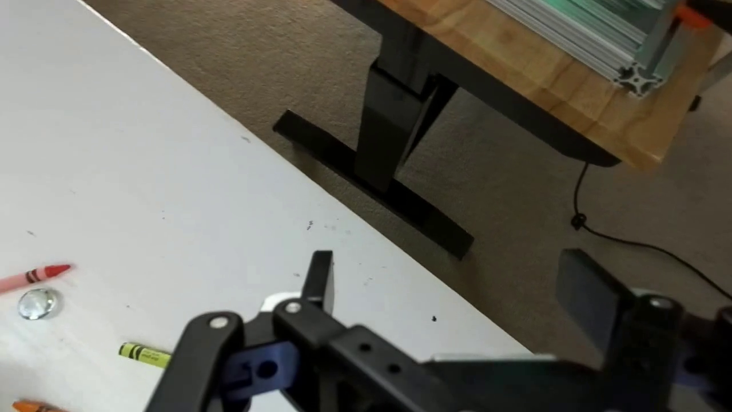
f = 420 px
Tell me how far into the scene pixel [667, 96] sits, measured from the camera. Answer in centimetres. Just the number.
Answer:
42.6
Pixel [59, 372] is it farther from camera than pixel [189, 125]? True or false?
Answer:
False.
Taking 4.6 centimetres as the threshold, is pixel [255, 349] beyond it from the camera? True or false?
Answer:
True.
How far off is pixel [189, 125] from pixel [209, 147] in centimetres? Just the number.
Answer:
2.4
